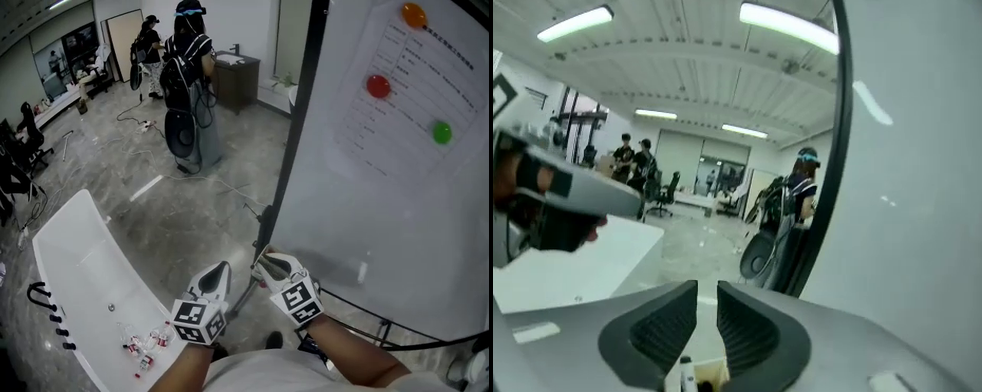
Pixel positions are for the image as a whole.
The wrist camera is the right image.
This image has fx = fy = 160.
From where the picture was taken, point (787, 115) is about 3.39m away.
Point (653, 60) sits 1.91m from the camera.
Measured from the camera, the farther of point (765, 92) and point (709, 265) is point (765, 92).
